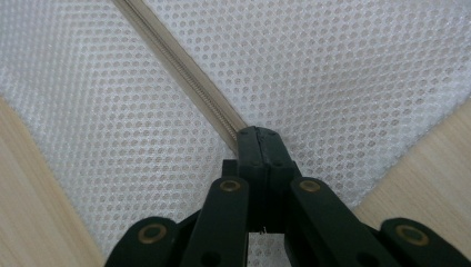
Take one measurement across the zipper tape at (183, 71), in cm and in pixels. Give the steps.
Actual size ≈ 1.3 cm
Opposite edges: (173, 77), (193, 60)
Size in the image = √((193 - 173)² + (77 - 60)²) = 26 px
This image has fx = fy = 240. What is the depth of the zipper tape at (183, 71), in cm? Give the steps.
Distance from the camera = focal length × actual size / size in the image = 240 × 1.3 / 26 = 12.0 cm
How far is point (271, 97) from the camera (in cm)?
11.3
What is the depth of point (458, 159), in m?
0.10
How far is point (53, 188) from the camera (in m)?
0.12
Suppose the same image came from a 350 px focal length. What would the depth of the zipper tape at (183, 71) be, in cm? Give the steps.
Distance from the camera = focal length × actual size / size in the image = 350 × 1.3 / 26 = 17.5 cm
